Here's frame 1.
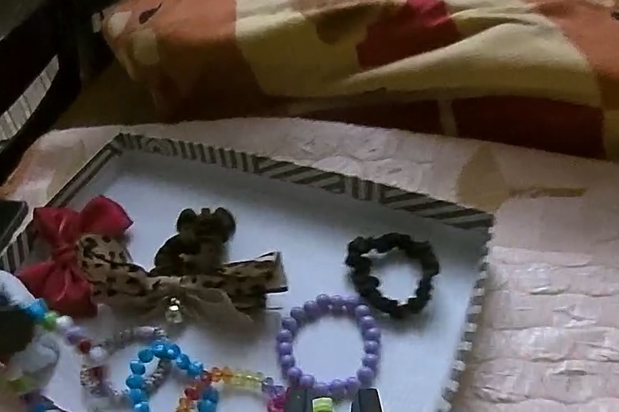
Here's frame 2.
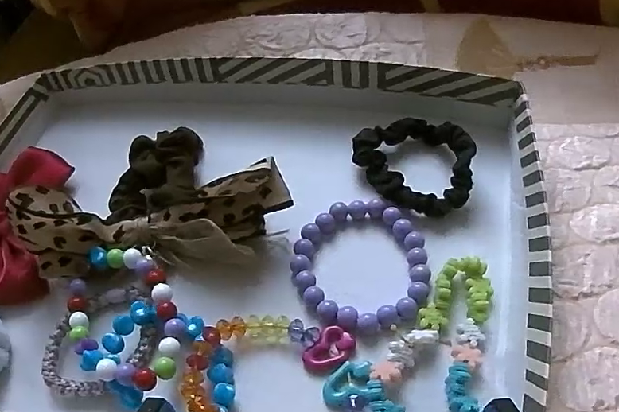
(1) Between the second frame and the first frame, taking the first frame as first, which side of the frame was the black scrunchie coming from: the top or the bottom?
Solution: the bottom
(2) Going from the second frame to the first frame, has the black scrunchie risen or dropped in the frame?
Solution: dropped
